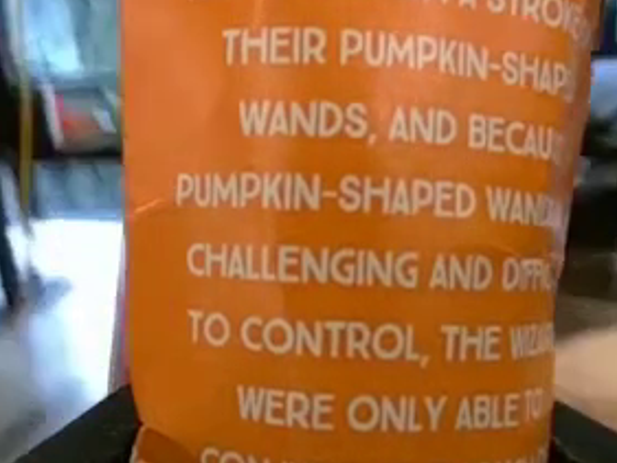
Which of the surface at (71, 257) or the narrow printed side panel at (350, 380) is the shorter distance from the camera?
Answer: narrow printed side panel at (350, 380)
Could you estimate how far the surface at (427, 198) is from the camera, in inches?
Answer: 2.6
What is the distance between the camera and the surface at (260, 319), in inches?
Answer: 2.6
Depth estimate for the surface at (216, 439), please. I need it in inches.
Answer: 2.6
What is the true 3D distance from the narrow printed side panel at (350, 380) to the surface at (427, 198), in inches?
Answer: 0.7
